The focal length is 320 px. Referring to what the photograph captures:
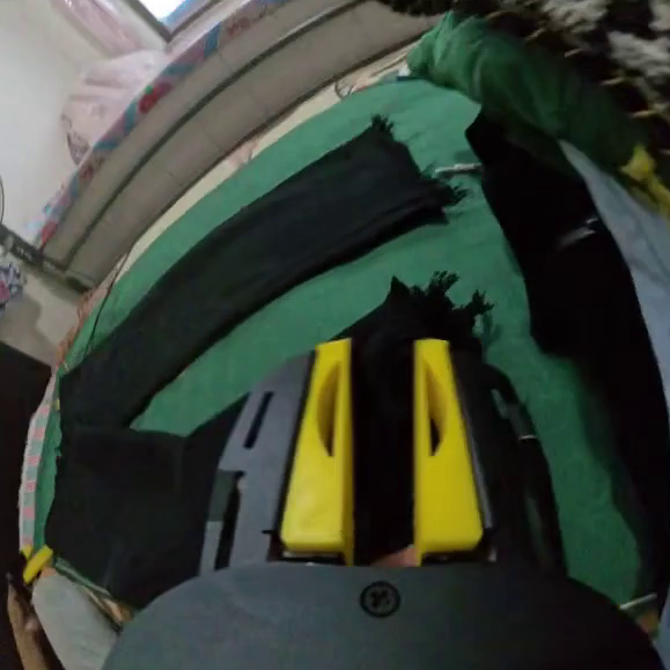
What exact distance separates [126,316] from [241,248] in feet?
1.322

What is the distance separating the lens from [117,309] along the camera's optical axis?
2.421 ft

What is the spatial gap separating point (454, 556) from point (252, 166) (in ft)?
2.307

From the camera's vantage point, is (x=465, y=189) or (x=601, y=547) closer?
(x=601, y=547)

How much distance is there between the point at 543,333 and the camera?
0.182 meters

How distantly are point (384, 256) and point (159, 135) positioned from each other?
1242 millimetres

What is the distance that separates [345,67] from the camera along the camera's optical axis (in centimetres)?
95.1

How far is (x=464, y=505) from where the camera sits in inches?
2.33

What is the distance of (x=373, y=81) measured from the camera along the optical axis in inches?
22.17

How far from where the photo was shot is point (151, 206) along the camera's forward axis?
1259 millimetres

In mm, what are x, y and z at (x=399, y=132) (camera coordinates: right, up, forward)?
(78, 277, 387)

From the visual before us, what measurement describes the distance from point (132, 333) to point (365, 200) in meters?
0.509

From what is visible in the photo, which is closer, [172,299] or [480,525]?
[480,525]

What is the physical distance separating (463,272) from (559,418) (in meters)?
0.135

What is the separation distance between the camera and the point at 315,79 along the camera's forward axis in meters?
0.978

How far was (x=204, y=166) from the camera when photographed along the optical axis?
3.884 ft

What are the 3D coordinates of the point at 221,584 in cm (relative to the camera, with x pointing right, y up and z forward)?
(-2.2, -4.4, 4.6)

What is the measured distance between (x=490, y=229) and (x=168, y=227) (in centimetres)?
77.5

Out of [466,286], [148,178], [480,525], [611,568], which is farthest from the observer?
[148,178]

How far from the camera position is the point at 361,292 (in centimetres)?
29.3

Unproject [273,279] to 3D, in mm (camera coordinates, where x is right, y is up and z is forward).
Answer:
(-71, 63, 367)

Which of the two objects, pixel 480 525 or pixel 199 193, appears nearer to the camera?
pixel 480 525

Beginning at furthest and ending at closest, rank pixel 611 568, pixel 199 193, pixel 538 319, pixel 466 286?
pixel 199 193, pixel 466 286, pixel 538 319, pixel 611 568
